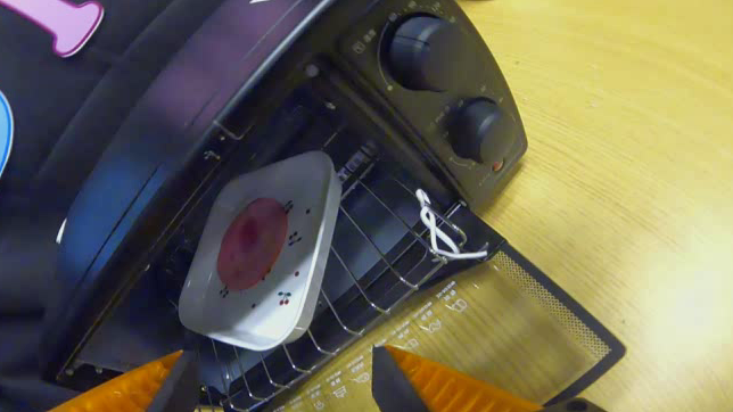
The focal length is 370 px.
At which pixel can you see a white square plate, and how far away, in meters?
(286,279), 0.210 meters

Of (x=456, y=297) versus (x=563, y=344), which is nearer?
(x=563, y=344)

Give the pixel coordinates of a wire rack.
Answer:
(378, 256)

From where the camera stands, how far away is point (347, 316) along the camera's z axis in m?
0.22

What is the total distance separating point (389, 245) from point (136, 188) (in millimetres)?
153

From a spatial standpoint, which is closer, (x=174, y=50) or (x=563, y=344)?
(x=563, y=344)

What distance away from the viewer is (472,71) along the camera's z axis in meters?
0.17

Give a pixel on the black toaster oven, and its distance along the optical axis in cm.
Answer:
(230, 74), 13.5 cm

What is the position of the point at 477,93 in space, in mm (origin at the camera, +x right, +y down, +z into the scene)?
(59, -64, 178)

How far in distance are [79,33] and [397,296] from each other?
0.66 metres

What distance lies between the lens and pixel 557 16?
0.994ft

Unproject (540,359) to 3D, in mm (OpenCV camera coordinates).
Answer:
(109, 102, 189)

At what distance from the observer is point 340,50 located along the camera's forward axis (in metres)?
0.13

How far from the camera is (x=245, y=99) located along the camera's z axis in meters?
0.12

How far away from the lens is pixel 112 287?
13.3 centimetres

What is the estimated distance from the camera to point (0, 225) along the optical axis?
0.45m

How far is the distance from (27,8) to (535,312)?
0.81m

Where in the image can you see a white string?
(439, 228)

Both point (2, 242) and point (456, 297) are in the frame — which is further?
point (2, 242)

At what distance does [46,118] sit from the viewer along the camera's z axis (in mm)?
448

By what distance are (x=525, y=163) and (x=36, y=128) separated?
0.71 metres
